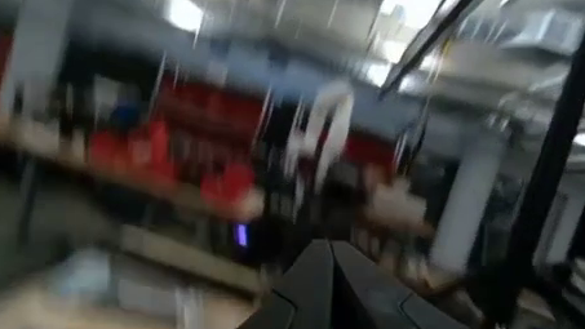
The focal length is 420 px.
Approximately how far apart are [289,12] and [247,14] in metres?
0.40

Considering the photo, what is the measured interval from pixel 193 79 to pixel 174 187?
81.21 inches

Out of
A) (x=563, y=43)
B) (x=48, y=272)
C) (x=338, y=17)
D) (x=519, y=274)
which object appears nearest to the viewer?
(x=48, y=272)

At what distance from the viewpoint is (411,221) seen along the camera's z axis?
86.07 inches

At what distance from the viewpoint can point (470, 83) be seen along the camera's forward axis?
4034 mm

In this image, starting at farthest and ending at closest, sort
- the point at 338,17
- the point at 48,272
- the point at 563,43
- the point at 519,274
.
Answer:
the point at 338,17, the point at 563,43, the point at 519,274, the point at 48,272

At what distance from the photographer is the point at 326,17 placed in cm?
377.4

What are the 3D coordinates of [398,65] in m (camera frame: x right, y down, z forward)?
(0.961, -0.894, 3.840)

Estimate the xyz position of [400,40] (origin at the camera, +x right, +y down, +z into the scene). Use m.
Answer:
(0.957, -1.086, 3.746)

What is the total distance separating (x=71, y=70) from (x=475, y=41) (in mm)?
3623

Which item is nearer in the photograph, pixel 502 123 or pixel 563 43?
pixel 563 43

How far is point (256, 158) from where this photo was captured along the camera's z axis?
3911 mm

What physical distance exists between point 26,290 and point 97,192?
10.538 feet

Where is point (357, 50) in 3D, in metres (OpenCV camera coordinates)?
(0.600, -1.046, 3.942)

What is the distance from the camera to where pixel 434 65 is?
3749 millimetres

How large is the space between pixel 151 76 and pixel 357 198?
3.75 meters

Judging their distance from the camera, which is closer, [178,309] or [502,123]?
[178,309]

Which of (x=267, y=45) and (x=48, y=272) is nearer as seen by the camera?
(x=48, y=272)

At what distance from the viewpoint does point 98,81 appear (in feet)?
13.05

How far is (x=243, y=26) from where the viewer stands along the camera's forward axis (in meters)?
3.94

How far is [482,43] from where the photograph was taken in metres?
3.52

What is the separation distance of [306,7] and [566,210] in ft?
9.78

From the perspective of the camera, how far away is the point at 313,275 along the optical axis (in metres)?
0.08
